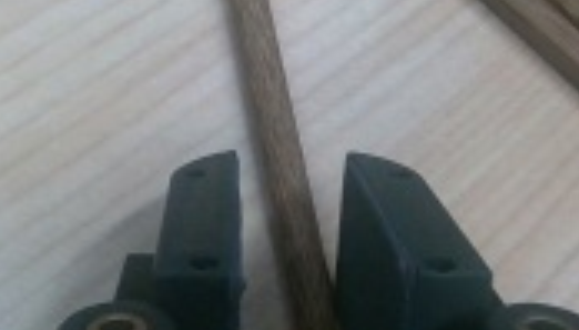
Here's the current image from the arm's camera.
The range from the camera to the single wooden chopstick at pixel [251, 8] is 13.2 centimetres.
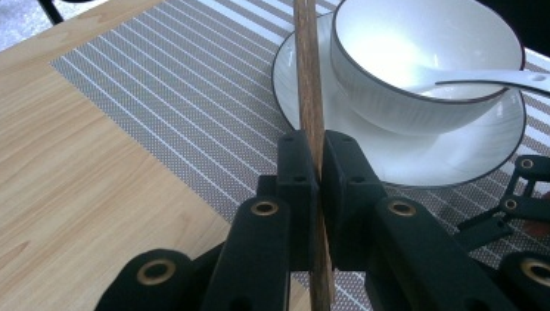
The range from the camera to the white bowl at pixel [415, 52] is 22.5 centimetres.
